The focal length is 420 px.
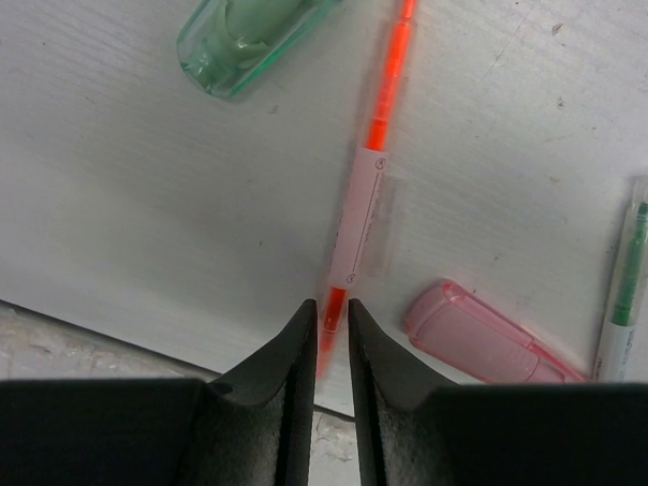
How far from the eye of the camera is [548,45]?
0.116 meters

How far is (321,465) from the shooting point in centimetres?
18.6

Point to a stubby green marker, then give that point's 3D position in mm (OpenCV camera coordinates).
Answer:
[253, 30], at (-18, -55, 111)

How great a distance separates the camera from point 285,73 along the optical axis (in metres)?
0.122

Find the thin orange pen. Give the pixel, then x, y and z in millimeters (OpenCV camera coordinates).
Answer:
(380,116), at (17, -38, 125)

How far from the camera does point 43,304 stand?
0.159m

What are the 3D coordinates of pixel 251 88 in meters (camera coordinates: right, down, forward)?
(-0.021, -0.045, 0.124)

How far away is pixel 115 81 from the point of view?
124 millimetres

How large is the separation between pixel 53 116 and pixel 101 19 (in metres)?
0.033

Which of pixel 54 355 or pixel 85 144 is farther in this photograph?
pixel 54 355

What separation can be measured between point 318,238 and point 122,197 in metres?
0.066

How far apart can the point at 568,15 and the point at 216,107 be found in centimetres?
10.2

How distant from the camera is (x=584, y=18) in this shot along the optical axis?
0.113 m

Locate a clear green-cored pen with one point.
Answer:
[629,277]

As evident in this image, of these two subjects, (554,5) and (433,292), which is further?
(433,292)

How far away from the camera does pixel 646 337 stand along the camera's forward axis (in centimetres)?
15.8

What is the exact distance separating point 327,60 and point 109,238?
3.70 inches

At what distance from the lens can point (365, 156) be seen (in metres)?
0.131

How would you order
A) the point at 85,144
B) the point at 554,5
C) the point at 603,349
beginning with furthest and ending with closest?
the point at 603,349 → the point at 85,144 → the point at 554,5

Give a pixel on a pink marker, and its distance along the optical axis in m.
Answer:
(484, 336), 0.145 m

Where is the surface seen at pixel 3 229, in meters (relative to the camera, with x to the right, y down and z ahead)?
(-0.110, -0.005, 0.146)
